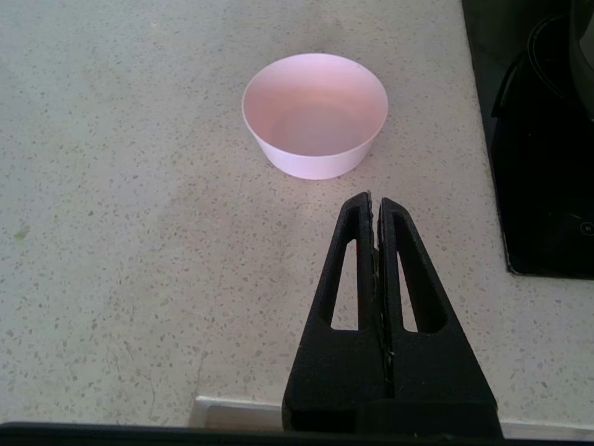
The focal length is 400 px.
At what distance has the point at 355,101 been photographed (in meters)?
0.376

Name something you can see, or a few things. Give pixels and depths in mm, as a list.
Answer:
- pink bowl [315, 115]: 389 mm

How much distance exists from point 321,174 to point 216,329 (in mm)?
149

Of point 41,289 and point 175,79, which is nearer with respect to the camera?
point 41,289

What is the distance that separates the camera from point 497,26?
18.36 inches

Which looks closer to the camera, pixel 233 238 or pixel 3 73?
pixel 233 238

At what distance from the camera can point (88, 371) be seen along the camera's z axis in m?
0.288

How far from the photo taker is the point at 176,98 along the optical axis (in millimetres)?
425

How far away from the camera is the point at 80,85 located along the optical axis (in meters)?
0.444

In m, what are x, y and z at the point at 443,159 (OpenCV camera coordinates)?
(0.137, -0.059, 0.363)

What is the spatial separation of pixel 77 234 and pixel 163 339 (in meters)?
0.124

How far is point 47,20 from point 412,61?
0.440 m

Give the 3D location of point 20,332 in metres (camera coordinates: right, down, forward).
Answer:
(-0.200, 0.080, 0.306)

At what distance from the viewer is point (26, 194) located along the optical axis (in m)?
0.371

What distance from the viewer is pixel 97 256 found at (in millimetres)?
334

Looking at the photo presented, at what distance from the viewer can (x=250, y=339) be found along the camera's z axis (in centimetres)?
29.0

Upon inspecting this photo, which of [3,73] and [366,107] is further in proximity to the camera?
[3,73]

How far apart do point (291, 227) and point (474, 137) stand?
0.657ft
